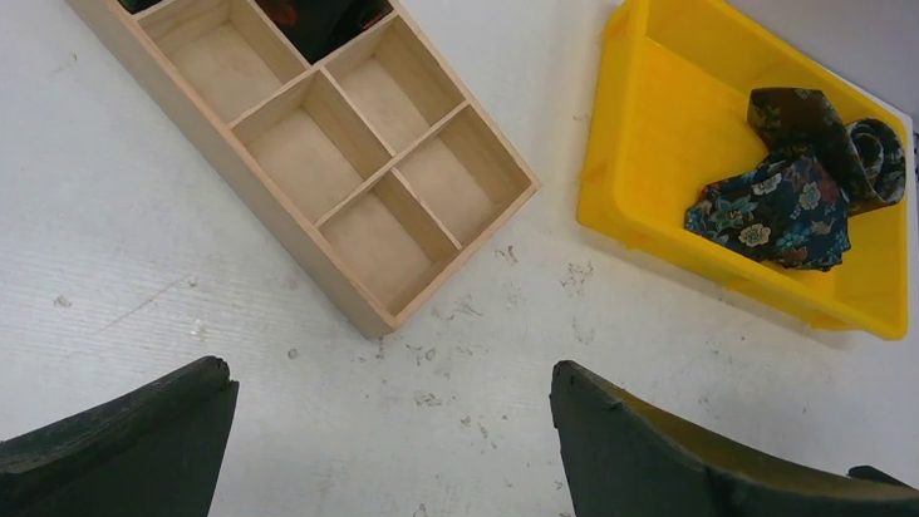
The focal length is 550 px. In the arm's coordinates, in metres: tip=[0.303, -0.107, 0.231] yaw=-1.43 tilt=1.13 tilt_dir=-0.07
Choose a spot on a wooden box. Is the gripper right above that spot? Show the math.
Wooden box: pixel (353, 143)
Spot straight below the gripper: (265, 396)
Error right in the image ≈ 0.044 m
Error up in the image ≈ 0.168 m
Image right, in the arm's axes = (cos(yaw), sin(yaw)) = (cos(-1.43), sin(-1.43)) = (0.140, -0.990)
Image up, in the arm's axes = (-sin(yaw), cos(yaw)) = (0.990, 0.140)
Move = error right × image right + error up × image up = 0.044 × (0.140, -0.990) + 0.168 × (0.990, 0.140) = (0.172, -0.020) m
New position = tip + move = (0.303, -0.107) + (0.172, -0.020) = (0.475, -0.127) m
Distance to move = √(0.172² + (-0.020)²) = 0.173 m
Lined up (within 0.02 m)? 0.173 ≥ 0.02, so no
